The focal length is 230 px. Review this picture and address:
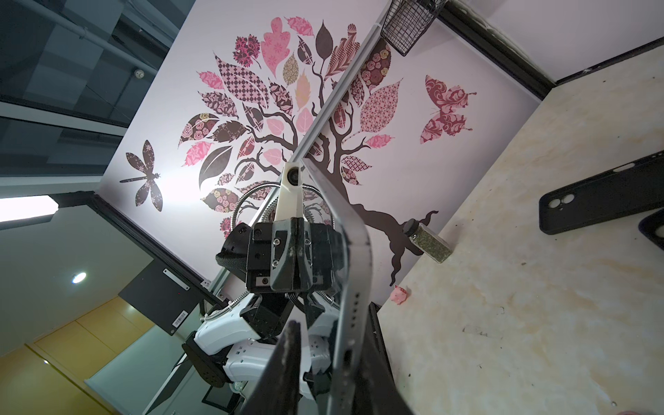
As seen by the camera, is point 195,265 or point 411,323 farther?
point 195,265

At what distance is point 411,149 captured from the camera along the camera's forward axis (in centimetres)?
67.5

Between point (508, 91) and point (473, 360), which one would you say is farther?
point (508, 91)

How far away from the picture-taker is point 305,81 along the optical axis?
2.217 ft

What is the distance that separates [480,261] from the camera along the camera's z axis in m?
0.434

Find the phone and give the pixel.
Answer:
(350, 287)

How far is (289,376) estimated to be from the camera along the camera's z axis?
67mm

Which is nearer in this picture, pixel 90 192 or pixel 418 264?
pixel 418 264

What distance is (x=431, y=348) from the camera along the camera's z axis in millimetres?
413

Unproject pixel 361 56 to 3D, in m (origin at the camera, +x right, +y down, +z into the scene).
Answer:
(0.109, -0.360, 0.636)

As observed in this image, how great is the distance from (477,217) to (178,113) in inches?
33.83

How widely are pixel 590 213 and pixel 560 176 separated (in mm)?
108

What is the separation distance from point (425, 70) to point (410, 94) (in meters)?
0.072

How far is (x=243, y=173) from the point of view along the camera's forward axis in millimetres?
718

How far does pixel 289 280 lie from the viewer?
0.218 meters

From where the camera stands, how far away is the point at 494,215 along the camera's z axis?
1.565 ft

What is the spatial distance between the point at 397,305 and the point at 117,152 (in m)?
0.945

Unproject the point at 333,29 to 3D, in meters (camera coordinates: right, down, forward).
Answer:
(0.032, -0.441, 0.655)
